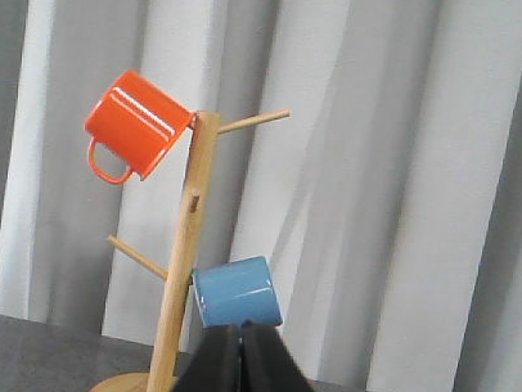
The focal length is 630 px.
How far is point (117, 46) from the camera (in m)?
0.699
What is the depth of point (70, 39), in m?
0.672
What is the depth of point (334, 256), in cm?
70.5
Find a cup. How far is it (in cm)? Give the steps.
Location: (136, 120)
Opposite edges: (95, 108), (163, 157)
Span in the image = sqrt((163 - 95)^2 + (157 - 108)^2) = 84 px
Actual span ≈ 6.7 cm
Distance = focal length * actual span / span in the image = 630 * 6.7 / 84 = 50.2 cm
